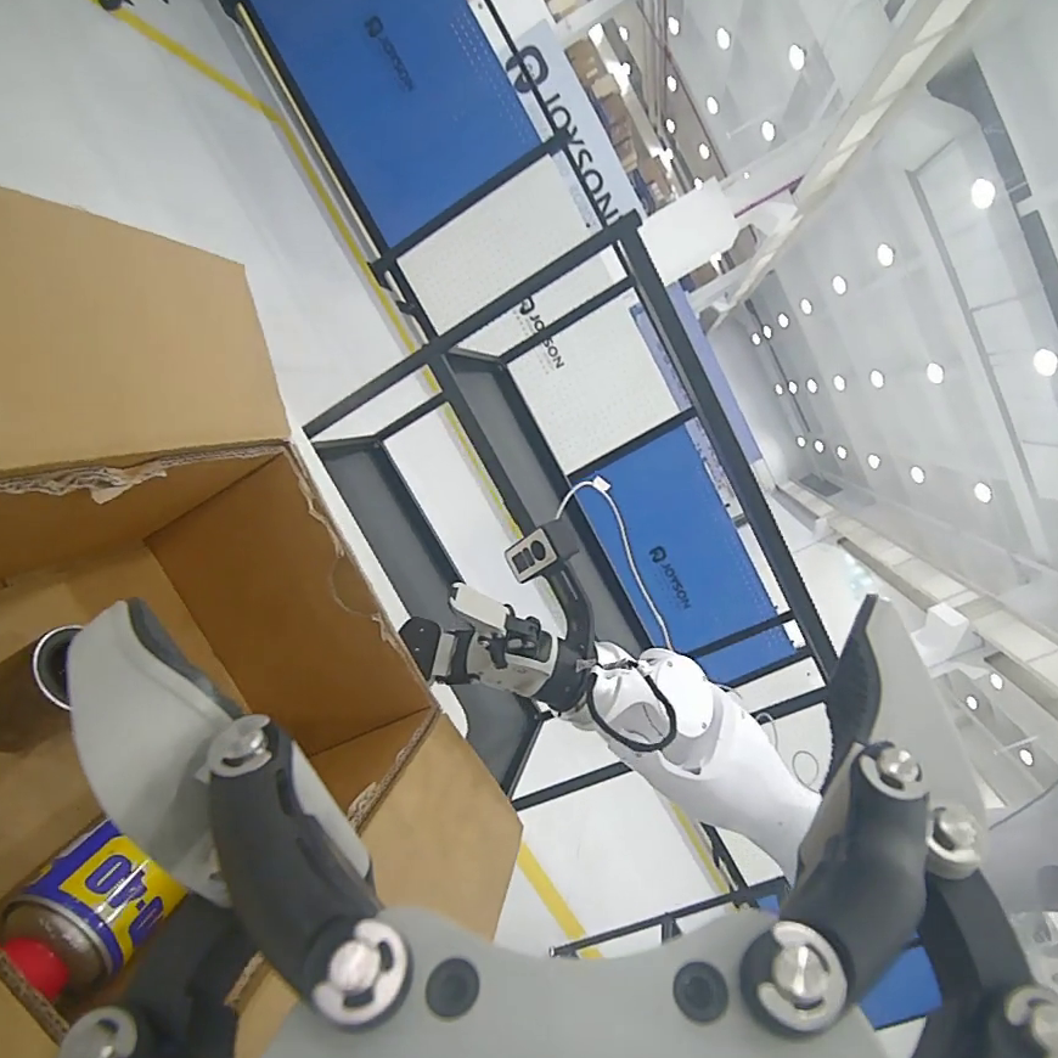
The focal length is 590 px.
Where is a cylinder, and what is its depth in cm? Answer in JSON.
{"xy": [20, 690], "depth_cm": 27.7}
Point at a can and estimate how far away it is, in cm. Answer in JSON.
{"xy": [86, 900], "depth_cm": 26.7}
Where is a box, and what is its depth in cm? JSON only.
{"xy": [20, 326], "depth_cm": 23.6}
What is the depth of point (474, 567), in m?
2.70
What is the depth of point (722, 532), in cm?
316.8
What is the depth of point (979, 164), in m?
3.17
